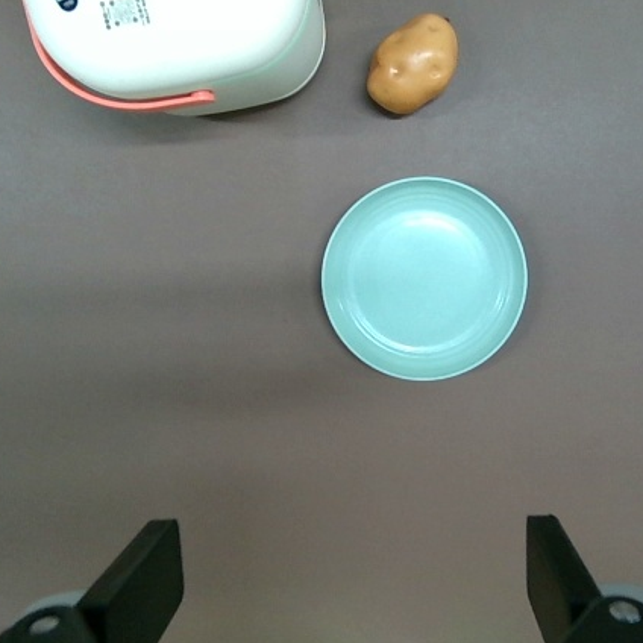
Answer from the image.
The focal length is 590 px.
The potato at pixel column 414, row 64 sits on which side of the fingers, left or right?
right
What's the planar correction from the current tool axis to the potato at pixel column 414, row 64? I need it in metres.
right 0.023 metres / up 0.218 metres
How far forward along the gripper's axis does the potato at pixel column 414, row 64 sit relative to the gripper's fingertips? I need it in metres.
0.374 metres
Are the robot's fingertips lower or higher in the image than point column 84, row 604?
higher
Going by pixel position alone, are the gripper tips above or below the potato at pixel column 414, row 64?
below
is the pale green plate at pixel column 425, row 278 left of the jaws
no
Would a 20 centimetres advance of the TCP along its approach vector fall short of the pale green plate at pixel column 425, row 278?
yes
